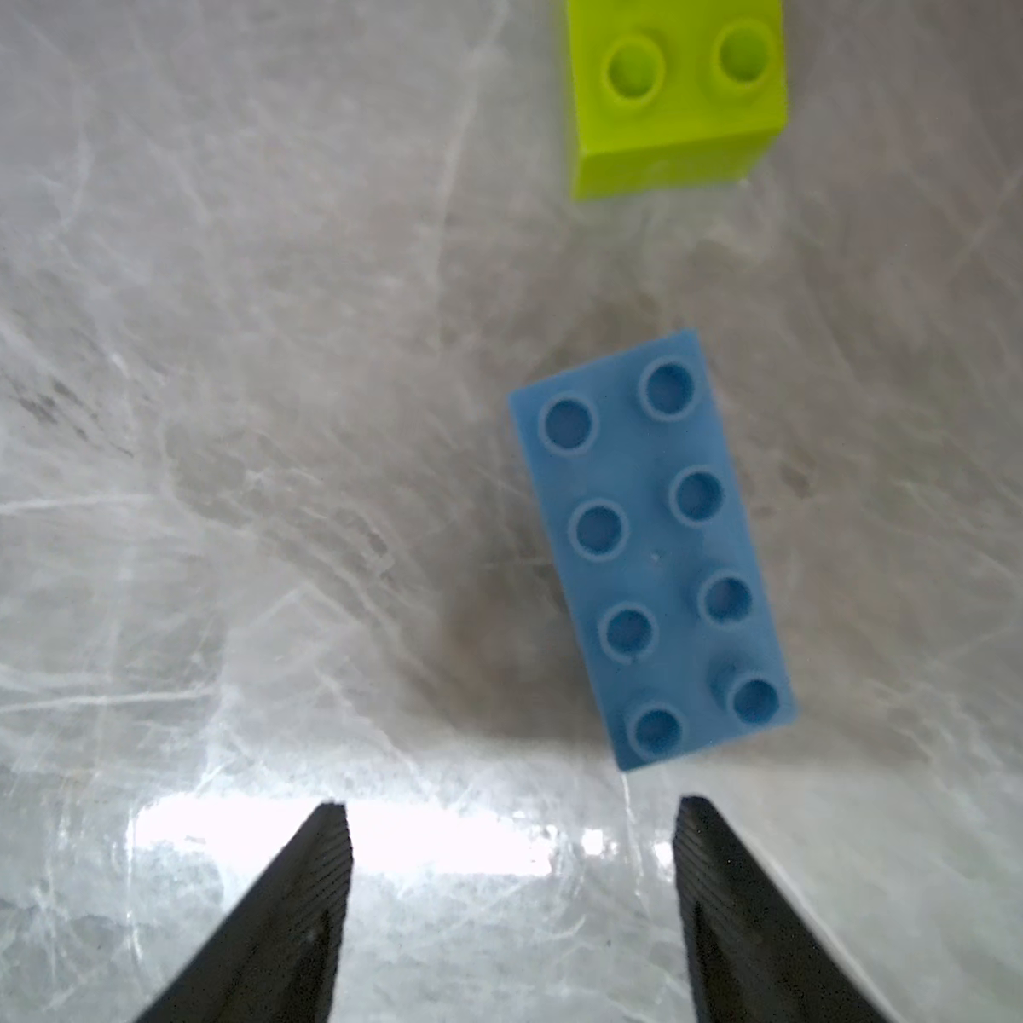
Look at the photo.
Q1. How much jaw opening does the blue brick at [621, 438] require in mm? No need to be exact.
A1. About 31 millimetres.

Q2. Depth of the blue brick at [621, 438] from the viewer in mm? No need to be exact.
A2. About 92 millimetres.

